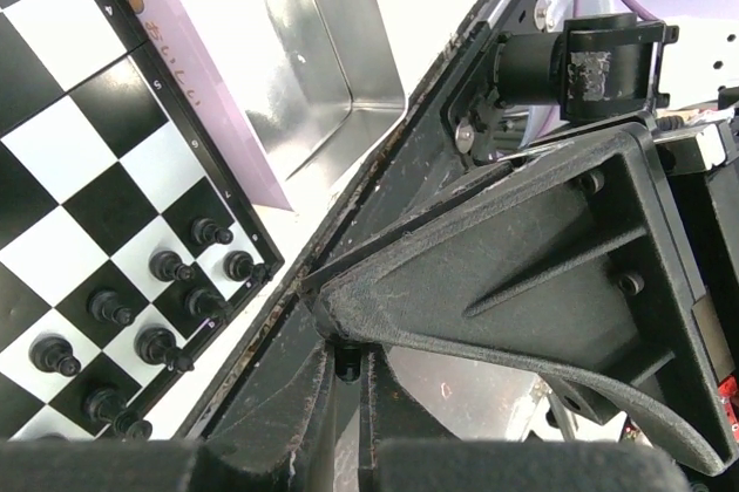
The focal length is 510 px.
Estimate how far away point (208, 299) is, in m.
0.272
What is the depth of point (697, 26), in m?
0.368
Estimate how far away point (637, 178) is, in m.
0.120
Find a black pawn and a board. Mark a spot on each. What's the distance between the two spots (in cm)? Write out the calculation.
Black pawn: pixel (51, 354), depth ≈ 21.6 cm
Board: pixel (51, 172), depth ≈ 20.5 cm
Difference in the image plane ≈ 7.6 cm
Depth difference = 21.6 - 20.5 = 1.1 cm
Straight-line distance = sqrt(difference in the image plane^2 + depth difference^2) = sqrt(7.6^2 + 1.1^2) = 7.7 cm
